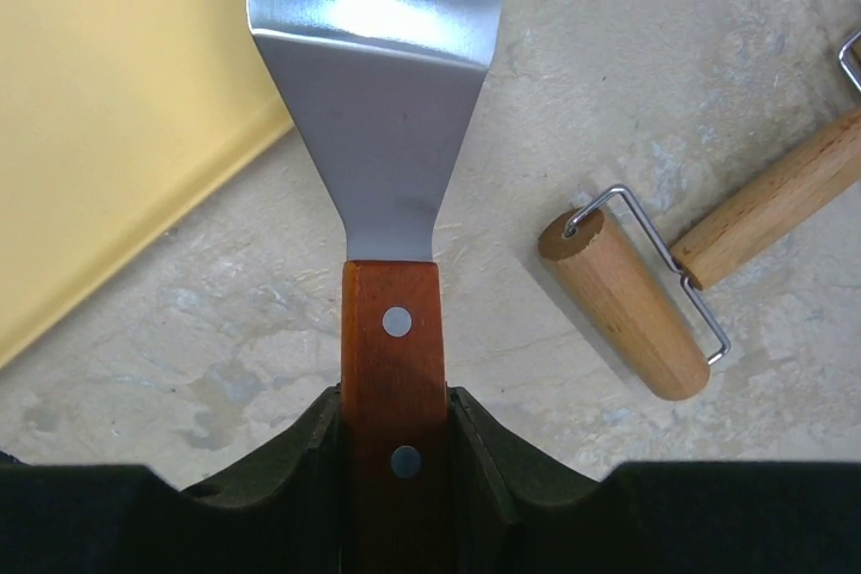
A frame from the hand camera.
Is the fingertip distance to the yellow tray at (83, 110) shorter than 0.2 meters? Return JSON.
Answer: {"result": true}
Quick check: fingertips to the wooden roller at (593, 260), along the approach axis, how far? Use meters. Return JSON.
Answer: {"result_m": 0.061}
Quick one: is the wooden roller at (593, 260) leftward of the tool tip? Return JSON.
Answer: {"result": false}
